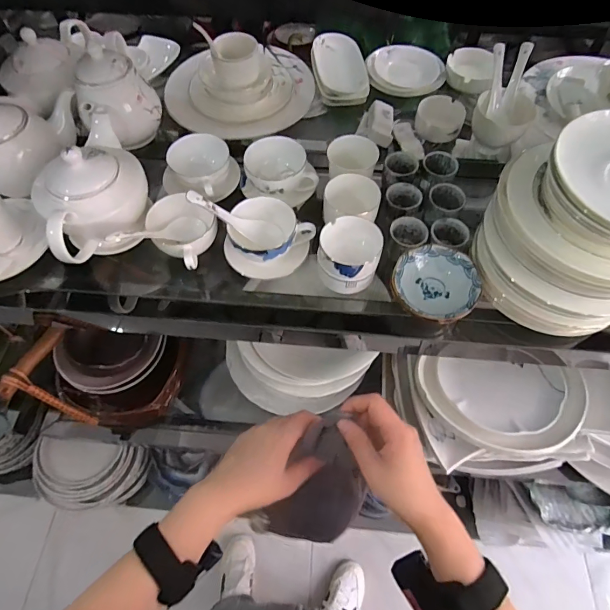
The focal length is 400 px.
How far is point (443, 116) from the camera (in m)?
0.632
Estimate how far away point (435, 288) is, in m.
0.466
